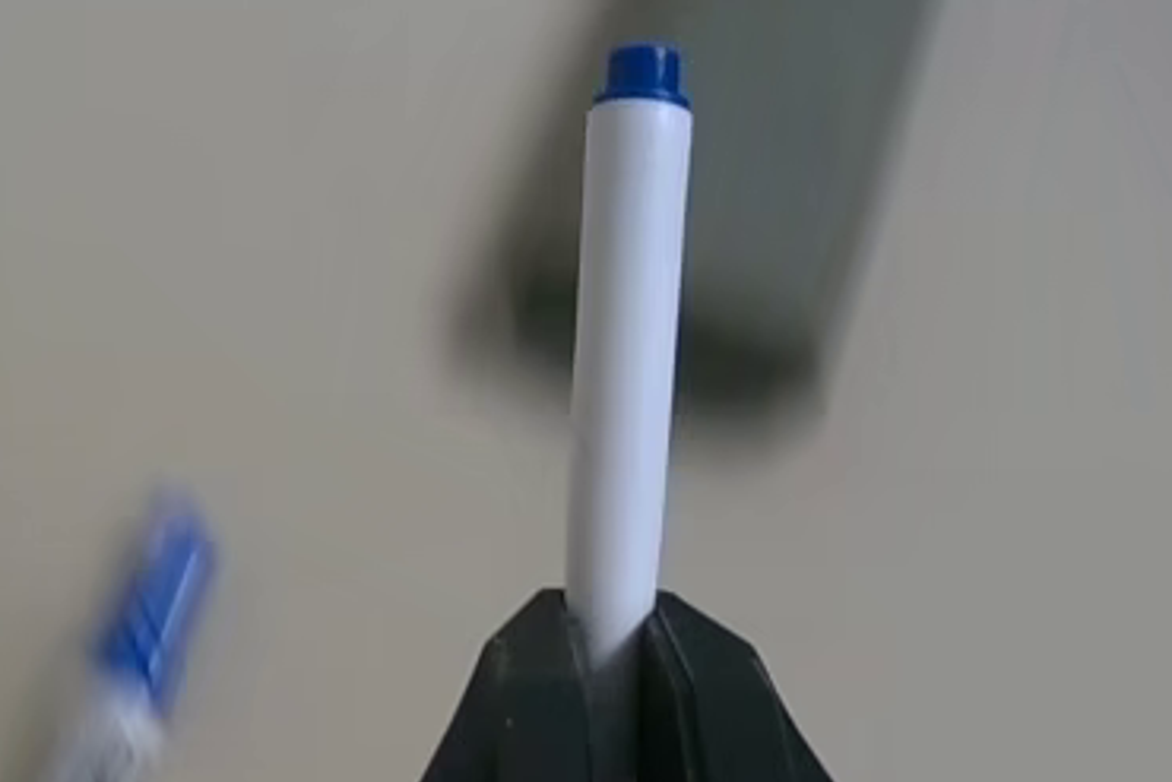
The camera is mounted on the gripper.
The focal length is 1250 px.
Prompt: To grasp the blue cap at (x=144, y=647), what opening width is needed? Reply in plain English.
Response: The blue cap at (x=144, y=647) measures 1.4 centimetres across.

